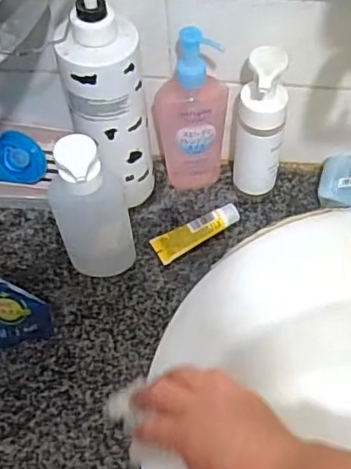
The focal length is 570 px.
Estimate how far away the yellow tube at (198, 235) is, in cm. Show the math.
Edges: (156, 254), (239, 212)
Physical size: about 9.7 cm
Apparent size = sqrt((239 - 156)^2 + (254 - 212)^2) = 93 px
Depth = focal length * physical size / apparent size = 570 * 9.7 / 93 = 59.5 cm
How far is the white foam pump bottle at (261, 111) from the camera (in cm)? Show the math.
Edges: (268, 46), (252, 195)
Physical size: about 14.8 cm
Apparent size = sqrt((268 - 252)^2 + (195 - 46)^2) = 150 px
Depth = focal length * physical size / apparent size = 570 * 14.8 / 150 = 56.2 cm
